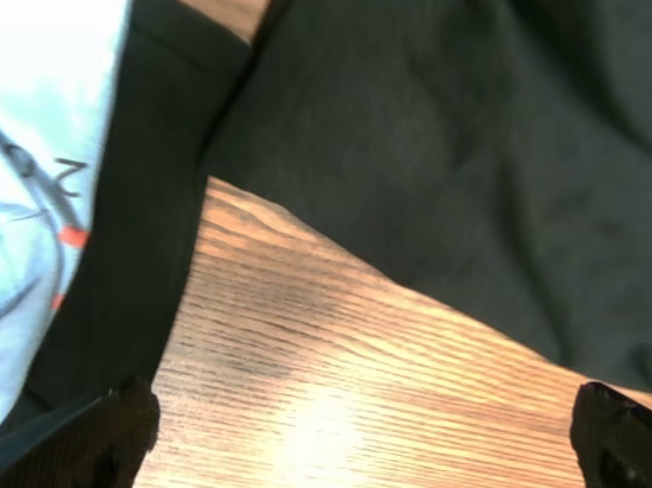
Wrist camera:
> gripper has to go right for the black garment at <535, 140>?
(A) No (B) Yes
(B) Yes
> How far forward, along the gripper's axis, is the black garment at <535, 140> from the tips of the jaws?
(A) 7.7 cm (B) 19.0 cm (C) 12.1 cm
(C) 12.1 cm
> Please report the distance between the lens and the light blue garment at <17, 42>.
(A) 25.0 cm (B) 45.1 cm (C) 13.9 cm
(C) 13.9 cm
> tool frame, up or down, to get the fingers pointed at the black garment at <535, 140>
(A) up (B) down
(A) up
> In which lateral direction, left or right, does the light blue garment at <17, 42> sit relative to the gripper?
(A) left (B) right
(A) left
